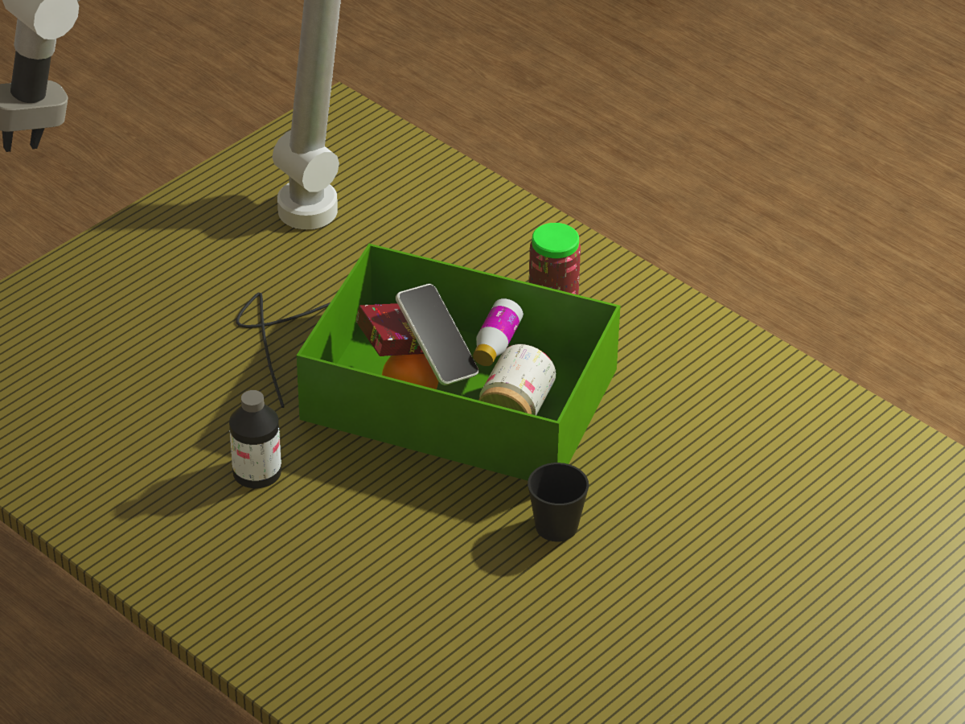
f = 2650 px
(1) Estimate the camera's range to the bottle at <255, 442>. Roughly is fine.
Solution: Depth: 3.5 m.
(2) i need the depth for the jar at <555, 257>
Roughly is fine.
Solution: About 3.8 m.
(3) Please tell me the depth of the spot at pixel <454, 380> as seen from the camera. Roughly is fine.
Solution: About 3.7 m.
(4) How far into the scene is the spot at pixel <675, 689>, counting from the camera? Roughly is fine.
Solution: Roughly 3.3 m from the viewpoint.
